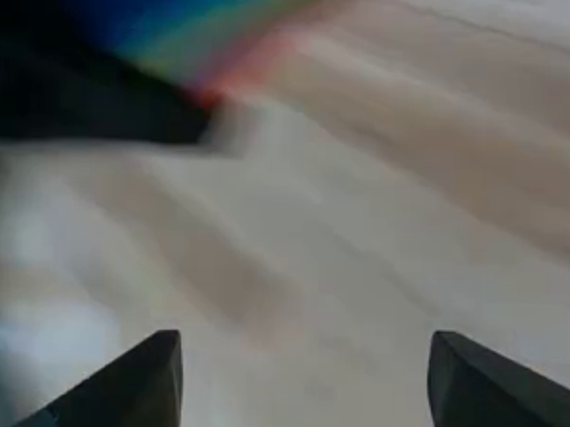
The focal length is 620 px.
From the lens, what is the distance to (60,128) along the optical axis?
0.198m

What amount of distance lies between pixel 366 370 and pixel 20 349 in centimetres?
36.3

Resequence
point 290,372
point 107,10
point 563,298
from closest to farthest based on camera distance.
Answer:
point 107,10 < point 563,298 < point 290,372

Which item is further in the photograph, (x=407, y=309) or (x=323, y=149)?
(x=323, y=149)

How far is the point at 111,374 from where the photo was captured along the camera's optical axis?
0.083 metres

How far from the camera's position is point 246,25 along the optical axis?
0.180m

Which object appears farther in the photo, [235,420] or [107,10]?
[235,420]

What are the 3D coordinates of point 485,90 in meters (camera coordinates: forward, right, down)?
(0.293, 0.091, -0.056)

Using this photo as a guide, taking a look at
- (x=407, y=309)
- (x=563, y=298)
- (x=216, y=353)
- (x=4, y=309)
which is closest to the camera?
(x=563, y=298)

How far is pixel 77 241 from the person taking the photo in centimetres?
50.5

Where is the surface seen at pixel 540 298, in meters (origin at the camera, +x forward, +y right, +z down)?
(0.255, 0.103, 0.035)

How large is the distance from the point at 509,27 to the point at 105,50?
0.192 m

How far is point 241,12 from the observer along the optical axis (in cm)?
17.7

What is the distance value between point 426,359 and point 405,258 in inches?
1.93

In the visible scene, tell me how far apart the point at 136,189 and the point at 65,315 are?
0.125m

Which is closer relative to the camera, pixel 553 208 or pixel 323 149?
pixel 553 208

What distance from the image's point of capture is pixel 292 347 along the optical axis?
0.333m

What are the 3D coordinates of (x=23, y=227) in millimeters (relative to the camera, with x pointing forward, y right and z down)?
(572, -248, 14)

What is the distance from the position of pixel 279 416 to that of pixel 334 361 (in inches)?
1.85

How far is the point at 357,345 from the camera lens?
0.306m

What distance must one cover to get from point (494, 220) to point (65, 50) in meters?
0.189

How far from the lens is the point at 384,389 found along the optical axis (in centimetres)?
29.1

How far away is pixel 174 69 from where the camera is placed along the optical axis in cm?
18.9
